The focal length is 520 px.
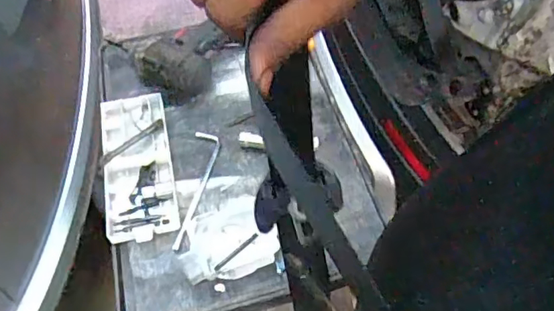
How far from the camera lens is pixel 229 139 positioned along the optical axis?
2.365 feet

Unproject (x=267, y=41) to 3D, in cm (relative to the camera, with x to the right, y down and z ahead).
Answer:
(-0.5, -6.1, 28.0)

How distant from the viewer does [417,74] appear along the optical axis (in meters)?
1.252

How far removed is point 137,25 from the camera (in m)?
2.328

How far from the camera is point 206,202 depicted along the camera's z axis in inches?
26.54

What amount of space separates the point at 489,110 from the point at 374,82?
270 mm

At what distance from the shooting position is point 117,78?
0.804 m

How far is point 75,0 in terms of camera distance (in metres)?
1.755

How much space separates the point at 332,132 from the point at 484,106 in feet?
2.040

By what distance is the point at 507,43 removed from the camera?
106.0 centimetres

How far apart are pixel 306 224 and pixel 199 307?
17.3 centimetres

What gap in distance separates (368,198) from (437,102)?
64.5 centimetres

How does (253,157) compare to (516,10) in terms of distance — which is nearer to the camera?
(253,157)

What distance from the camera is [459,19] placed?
1.153m

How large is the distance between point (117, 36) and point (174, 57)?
1.673 metres

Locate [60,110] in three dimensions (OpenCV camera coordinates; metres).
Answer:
(-0.703, -0.148, 1.723)

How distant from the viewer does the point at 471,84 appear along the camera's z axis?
118.3 cm

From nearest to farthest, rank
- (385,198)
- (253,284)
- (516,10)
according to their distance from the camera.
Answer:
(253,284)
(516,10)
(385,198)

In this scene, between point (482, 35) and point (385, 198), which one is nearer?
point (482, 35)

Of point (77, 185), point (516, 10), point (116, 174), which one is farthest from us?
point (77, 185)

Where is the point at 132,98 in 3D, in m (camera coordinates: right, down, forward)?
(-0.205, -0.081, 0.747)

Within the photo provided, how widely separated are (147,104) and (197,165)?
0.412 feet

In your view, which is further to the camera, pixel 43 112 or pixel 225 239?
pixel 43 112
